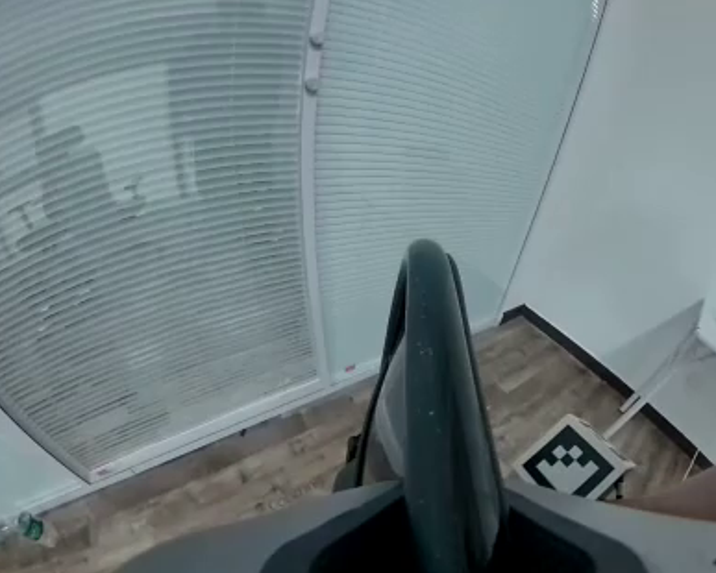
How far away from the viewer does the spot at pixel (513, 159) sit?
Around 1031 mm

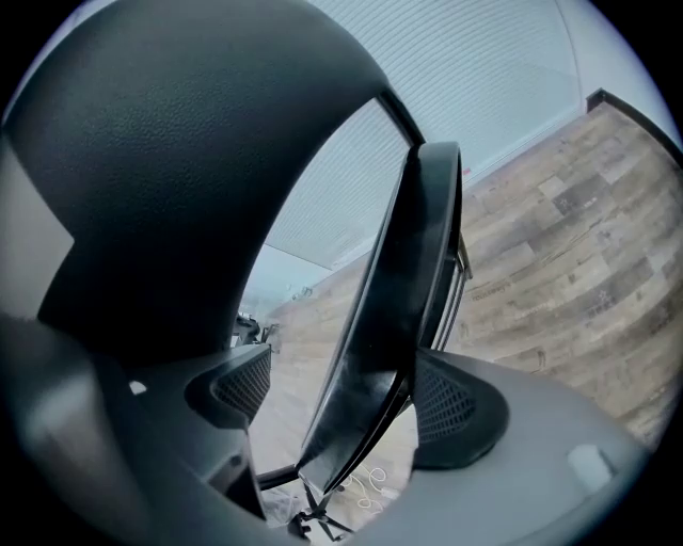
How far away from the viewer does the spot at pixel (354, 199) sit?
Around 865 mm

